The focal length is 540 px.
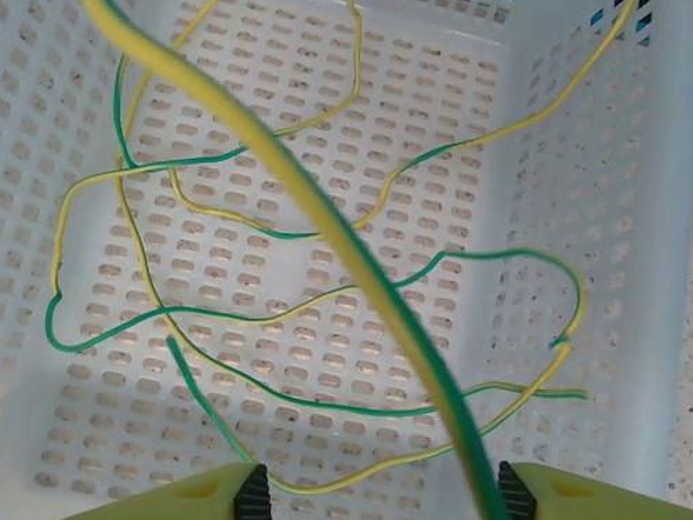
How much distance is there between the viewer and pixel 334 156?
0.274m

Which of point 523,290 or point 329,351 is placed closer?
point 523,290

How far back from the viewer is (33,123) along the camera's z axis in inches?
8.91

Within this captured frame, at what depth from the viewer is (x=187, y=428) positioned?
0.241 m

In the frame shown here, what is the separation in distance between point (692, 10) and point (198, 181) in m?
0.215

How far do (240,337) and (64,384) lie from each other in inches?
3.10

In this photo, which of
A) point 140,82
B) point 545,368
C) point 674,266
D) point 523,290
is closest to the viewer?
point 674,266

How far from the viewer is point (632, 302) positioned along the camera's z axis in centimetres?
17.0

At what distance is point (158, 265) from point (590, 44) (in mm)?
217

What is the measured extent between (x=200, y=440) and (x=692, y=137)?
230 mm

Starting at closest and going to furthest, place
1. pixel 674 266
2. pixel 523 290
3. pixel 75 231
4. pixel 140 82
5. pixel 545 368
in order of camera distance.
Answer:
pixel 674 266 → pixel 545 368 → pixel 523 290 → pixel 75 231 → pixel 140 82

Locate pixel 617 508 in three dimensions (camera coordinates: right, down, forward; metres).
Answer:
(0.036, 0.033, 0.068)

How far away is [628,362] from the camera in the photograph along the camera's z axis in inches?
6.50

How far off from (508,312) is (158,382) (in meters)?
0.161

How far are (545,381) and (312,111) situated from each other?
0.172 meters

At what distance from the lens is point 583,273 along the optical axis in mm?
197

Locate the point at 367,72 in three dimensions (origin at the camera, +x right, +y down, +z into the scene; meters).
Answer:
(0.011, -0.097, 0.286)

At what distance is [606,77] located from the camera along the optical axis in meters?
0.215

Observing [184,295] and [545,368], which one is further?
[184,295]

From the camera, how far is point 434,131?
28.0 centimetres

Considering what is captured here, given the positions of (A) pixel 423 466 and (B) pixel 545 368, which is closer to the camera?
(B) pixel 545 368

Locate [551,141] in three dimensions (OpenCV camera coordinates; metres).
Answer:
(0.093, -0.053, 0.242)

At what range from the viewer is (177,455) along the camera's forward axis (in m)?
0.241
